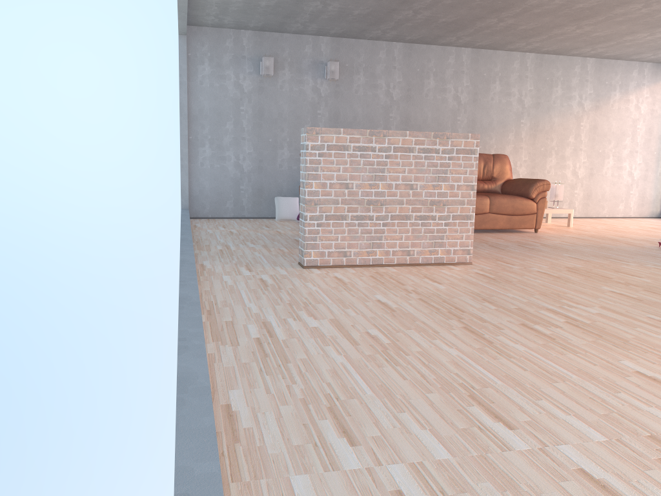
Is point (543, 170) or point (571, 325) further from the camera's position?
point (543, 170)

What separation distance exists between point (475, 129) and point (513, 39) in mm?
1377

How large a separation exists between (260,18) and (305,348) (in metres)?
5.40

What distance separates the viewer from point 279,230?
6608 millimetres

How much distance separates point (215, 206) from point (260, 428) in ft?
20.4

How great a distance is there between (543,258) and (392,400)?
357 cm

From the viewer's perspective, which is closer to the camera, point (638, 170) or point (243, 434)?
point (243, 434)

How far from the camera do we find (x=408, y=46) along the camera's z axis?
8.05 m

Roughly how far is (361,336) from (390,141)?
2097 millimetres

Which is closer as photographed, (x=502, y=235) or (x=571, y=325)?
(x=571, y=325)

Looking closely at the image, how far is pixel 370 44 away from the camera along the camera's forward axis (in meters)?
7.90

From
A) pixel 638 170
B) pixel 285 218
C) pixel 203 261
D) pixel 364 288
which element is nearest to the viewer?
pixel 364 288

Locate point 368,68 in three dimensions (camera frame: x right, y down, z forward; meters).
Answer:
(0.52, -2.50, 7.94)

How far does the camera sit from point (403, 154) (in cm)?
442

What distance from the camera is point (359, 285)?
12.6ft

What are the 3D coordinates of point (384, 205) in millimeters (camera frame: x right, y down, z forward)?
(419, -333, 4445)

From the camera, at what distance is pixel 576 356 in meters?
2.50

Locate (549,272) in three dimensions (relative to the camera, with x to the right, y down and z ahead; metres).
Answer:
(1.69, 0.19, 4.44)

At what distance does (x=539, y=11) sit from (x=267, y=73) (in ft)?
11.0

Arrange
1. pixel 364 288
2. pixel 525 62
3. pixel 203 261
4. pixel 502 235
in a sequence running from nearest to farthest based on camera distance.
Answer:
pixel 364 288 → pixel 203 261 → pixel 502 235 → pixel 525 62

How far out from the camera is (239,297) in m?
3.41

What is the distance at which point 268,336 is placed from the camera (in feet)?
8.76

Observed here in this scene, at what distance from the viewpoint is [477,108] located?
333 inches
